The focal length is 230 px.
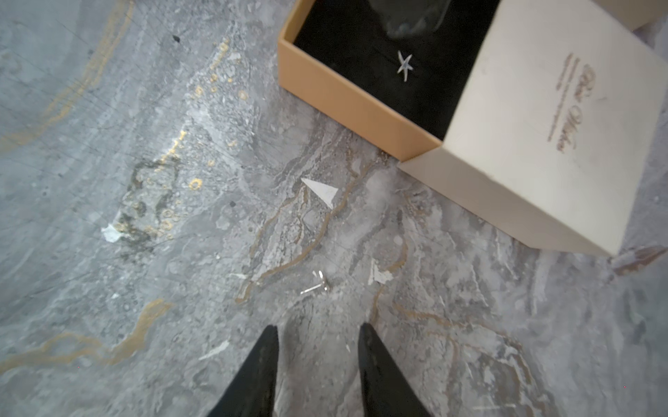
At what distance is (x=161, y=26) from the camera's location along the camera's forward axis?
111 millimetres

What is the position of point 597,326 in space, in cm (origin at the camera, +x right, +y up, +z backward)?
(17.0, -6.9, -14.3)

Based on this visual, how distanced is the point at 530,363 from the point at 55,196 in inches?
9.98

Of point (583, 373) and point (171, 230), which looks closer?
point (171, 230)

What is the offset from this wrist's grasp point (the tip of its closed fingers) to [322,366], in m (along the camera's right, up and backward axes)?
(0.000, -0.024, -0.020)

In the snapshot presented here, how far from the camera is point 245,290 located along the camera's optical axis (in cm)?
11.1

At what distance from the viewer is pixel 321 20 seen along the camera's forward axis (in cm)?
10.7

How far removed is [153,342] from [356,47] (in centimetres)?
15.5

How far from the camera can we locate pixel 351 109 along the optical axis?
0.334 ft

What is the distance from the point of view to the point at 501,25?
100mm

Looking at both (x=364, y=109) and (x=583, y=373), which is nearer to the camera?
(x=364, y=109)

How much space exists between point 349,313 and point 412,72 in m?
0.114

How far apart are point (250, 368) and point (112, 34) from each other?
5.75 inches

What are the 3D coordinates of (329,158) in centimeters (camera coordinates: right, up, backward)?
(0.5, 2.3, -12.1)

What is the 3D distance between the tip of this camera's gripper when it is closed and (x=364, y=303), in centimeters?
3.3

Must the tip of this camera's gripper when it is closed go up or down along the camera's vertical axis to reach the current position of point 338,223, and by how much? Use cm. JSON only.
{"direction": "up", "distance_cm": 4.2}

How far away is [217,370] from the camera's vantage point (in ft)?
0.353

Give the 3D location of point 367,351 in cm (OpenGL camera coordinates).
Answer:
(1.6, -4.6, -7.9)

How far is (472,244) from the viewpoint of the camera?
132 mm

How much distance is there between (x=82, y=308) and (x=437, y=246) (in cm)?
17.0

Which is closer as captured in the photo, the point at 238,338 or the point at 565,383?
the point at 238,338

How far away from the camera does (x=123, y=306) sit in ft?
0.336

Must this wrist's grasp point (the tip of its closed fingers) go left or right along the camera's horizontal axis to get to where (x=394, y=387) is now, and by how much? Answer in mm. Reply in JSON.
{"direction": "right", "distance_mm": 19}

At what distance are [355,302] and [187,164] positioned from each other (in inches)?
4.08

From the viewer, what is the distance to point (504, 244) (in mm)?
135
